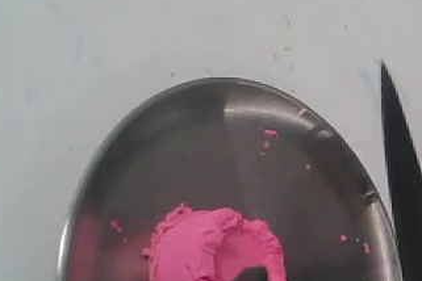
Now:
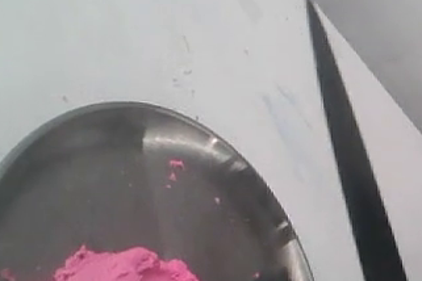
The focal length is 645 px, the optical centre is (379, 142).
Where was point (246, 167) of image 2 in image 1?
[332, 135]
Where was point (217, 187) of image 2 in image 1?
[305, 153]
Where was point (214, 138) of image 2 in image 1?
[304, 109]
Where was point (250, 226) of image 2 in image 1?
[337, 193]
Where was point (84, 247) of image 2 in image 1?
[183, 204]
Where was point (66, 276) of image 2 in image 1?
[165, 228]
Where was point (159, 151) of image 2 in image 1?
[255, 122]
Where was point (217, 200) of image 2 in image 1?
[308, 166]
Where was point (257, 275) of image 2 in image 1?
[340, 236]
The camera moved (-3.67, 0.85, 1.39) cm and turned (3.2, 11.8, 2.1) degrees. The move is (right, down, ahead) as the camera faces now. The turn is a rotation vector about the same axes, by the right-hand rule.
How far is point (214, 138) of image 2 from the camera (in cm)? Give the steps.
In image 1: (304, 109)
Lens distortion: small
Without the rotation = (304, 109) rotated by (-3.2, -11.8, -2.1) degrees = (164, 150)
Shift in x = 164 - 214 = -50 px
Pixels from centre = 164 - 379 = -215 px
Depth = (focal length × move right - pixels from centre × move ahead) / shift = (645 × (-3.67) - (-215) × 1.39) / (-50) = (-2367.15 - (-298.85)) / (-50) = -2068.3 / (-50) = 41.4 cm
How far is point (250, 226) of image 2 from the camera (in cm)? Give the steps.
In image 1: (337, 193)
Lens distortion: small
Without the rotation = (337, 193) rotated by (-3.2, -11.8, -2.1) degrees = (202, 236)
Shift in x = 202 - 250 = -48 px
Pixels from centre = 202 - 379 = -177 px
Depth = (focal length × move right - pixels from centre × move ahead) / shift = (645 × (-3.67) - (-177) × 1.39) / (-48) = (-2367.15 - (-246.03)) / (-48) = -2121.12 / (-48) = 44.2 cm
